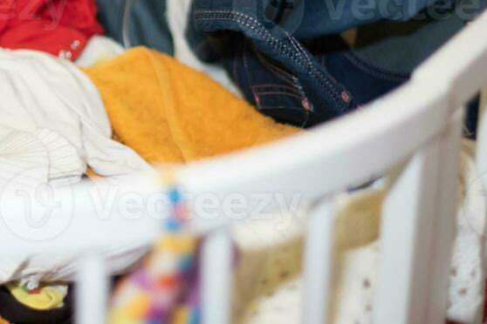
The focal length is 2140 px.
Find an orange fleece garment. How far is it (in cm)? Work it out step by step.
Pixel: (175, 109)
Opposite edges: (88, 77), (298, 131)
Size in the image = sqrt((298 - 88)**2 + (131 - 77)**2) = 217 px
True size ~ 19.8 cm
Depth = focal length * true size / size in the image = 2140 * 19.8 / 217 = 195.3 cm
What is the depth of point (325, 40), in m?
2.04
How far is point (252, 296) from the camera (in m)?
1.65
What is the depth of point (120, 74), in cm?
197.0
